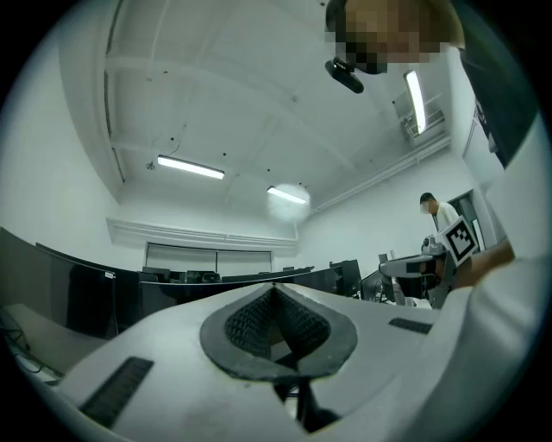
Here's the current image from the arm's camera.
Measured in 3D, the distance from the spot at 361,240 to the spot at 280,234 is 2.49 m.
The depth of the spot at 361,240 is 2.99 m.
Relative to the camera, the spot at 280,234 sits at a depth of 4.39 m.
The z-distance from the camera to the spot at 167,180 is 2.70 m.
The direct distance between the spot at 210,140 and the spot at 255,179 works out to 1.42 m.
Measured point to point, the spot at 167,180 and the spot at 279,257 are 4.07 m apart.
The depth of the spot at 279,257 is 4.41 m.
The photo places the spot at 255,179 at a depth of 3.21 m.
